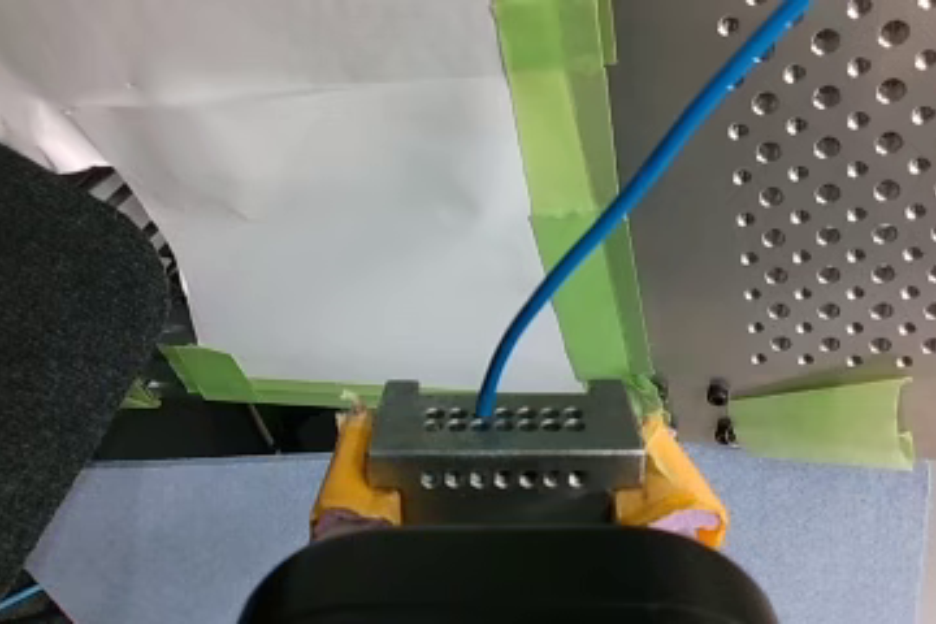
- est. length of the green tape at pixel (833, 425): 0.07m
